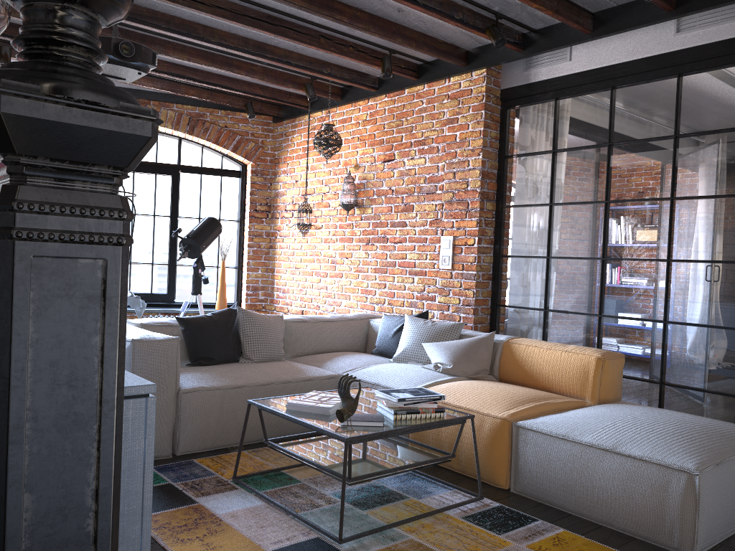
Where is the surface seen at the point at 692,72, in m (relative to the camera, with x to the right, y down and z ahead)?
(1.93, -1.23, 3.78)

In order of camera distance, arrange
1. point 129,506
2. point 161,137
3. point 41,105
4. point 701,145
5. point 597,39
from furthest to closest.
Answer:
point 161,137
point 597,39
point 701,145
point 129,506
point 41,105

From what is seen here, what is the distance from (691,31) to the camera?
375cm

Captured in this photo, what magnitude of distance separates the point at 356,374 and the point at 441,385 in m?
0.63

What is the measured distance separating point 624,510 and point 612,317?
1.71m

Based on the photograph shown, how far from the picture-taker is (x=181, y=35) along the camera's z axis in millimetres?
4420

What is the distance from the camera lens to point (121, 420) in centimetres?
84

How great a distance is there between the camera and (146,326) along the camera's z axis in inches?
159

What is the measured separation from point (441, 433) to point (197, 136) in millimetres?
4523

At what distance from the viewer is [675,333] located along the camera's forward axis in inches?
150

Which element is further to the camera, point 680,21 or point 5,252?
point 680,21

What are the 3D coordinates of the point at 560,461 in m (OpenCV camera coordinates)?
(0.87, 0.83, 2.89)

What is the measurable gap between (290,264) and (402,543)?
4467 millimetres

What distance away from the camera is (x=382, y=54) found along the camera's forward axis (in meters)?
4.93

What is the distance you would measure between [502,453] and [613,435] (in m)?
0.55

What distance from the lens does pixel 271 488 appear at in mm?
2995

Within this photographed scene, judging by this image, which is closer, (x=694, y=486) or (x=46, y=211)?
(x=46, y=211)

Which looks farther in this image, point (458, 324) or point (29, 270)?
point (458, 324)

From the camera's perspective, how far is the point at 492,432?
316cm

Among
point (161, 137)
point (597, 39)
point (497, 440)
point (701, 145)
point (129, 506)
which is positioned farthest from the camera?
point (161, 137)

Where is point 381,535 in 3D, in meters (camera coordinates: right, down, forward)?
(0.06, 1.02, 2.53)

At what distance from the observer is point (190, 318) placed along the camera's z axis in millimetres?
4058

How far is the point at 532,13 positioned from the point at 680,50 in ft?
3.00
